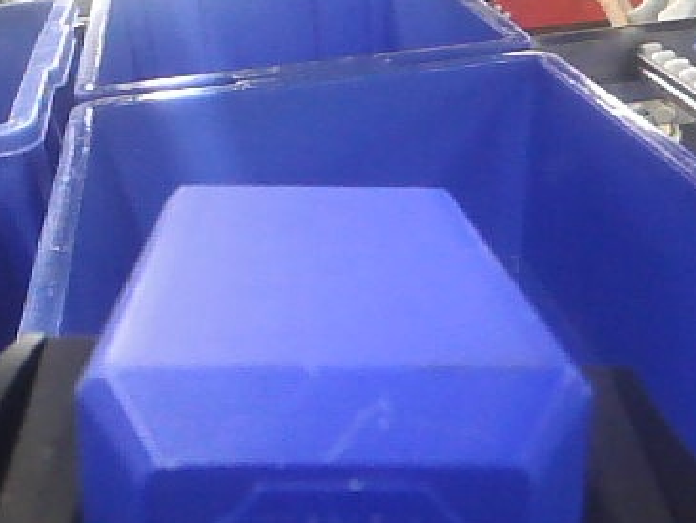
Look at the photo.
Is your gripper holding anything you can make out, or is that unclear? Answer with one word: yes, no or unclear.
Unclear
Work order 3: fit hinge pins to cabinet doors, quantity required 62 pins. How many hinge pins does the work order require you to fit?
The work order requires 62 hinge pins.
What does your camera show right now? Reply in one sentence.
A blue, angular object flanked by black parts is in the foreground, with open blue bins behind it and some red and white things in the background.
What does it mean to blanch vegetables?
Boil briefly, then chill in ice water.
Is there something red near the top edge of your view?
Yes, there is.
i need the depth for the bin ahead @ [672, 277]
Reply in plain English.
Roughly 0.526 m.
